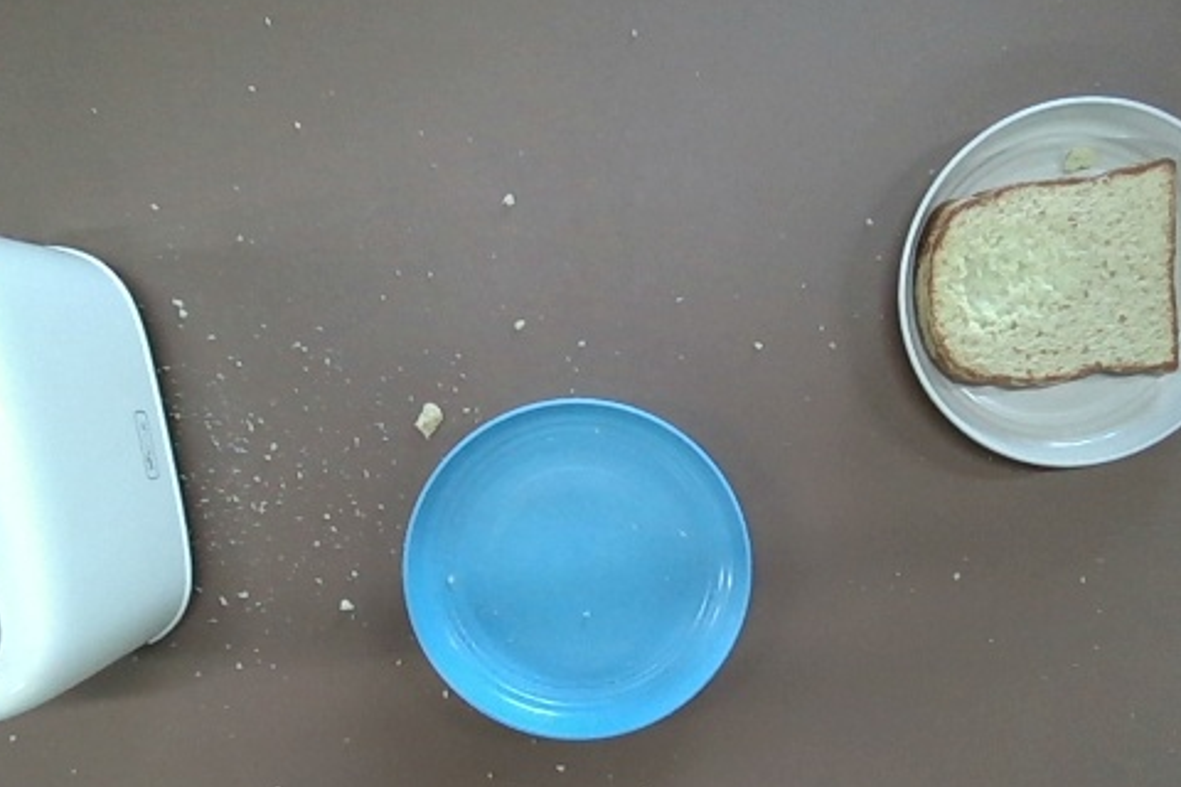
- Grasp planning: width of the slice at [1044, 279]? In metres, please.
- 0.141 m
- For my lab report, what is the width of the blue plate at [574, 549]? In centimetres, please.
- 19.6 cm
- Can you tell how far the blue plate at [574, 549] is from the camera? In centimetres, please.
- 55.8 cm
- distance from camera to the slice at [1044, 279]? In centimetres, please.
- 51.7 cm
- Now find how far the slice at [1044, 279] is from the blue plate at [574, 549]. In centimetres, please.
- 29.9 cm
